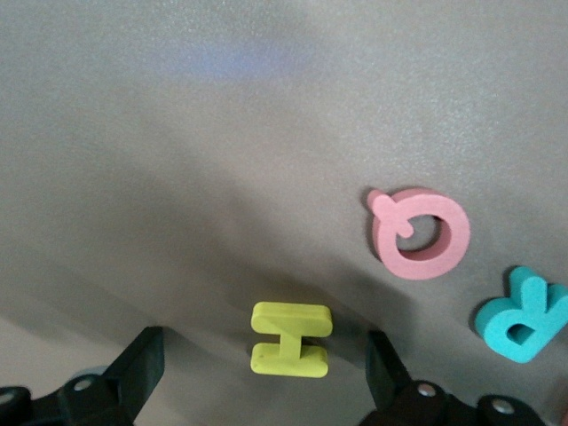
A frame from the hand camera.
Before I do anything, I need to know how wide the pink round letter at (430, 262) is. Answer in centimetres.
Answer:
Around 3.3 cm across.
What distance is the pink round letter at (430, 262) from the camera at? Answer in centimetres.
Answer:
About 12.2 cm from the camera.
